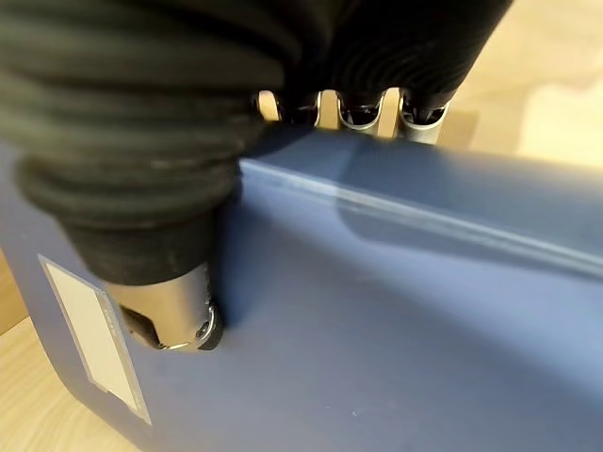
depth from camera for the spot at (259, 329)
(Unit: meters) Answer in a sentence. The distance between the lens and the spot at (259, 329) is 0.094 m.
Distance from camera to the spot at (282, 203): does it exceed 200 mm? No
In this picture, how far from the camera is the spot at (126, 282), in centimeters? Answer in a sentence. The estimated depth of the spot at (126, 282) from the camera is 7.3 cm.
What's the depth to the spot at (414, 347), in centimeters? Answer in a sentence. The camera sees the spot at (414, 347) at a depth of 7.2 cm.
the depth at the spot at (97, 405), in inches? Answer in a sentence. The depth of the spot at (97, 405) is 8.4 in.
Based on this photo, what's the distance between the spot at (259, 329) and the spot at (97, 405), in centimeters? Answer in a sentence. The distance from the spot at (259, 329) to the spot at (97, 405) is 19.8 cm.
